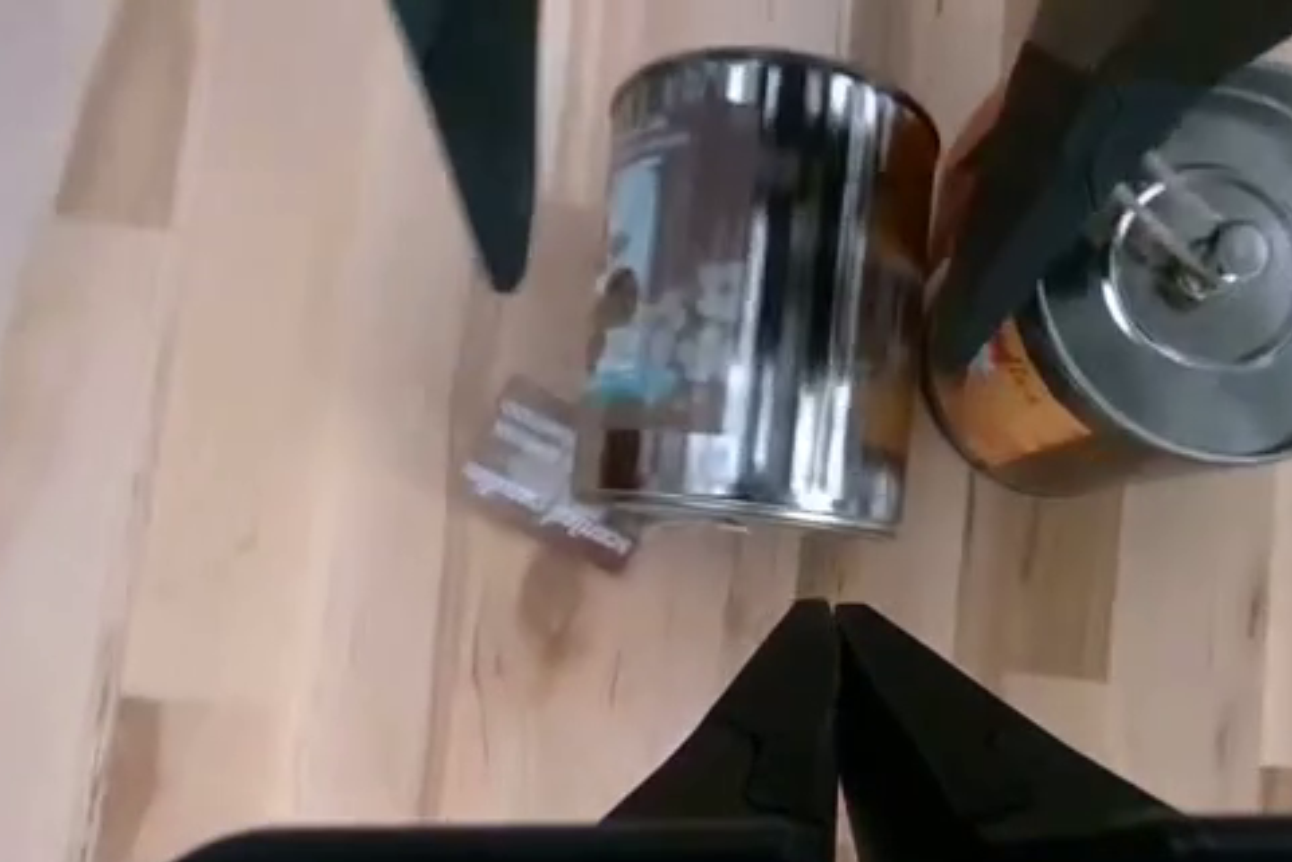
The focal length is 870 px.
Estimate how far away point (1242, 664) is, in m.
0.24
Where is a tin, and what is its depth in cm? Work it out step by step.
Position in the image: (774, 159)
Opposite edges: (736, 522), (783, 52)
Apparent span = √((783 - 736)² + (522 - 52)²) = 472 px
True span ≈ 8.5 cm
Distance from the camera = focal length · true span / apparent span = 870 · 8.5 / 472 = 15.7 cm
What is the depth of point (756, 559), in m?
0.23
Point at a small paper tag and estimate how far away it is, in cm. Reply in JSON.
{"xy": [517, 468], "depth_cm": 23.5}
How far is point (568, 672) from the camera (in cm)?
23.1
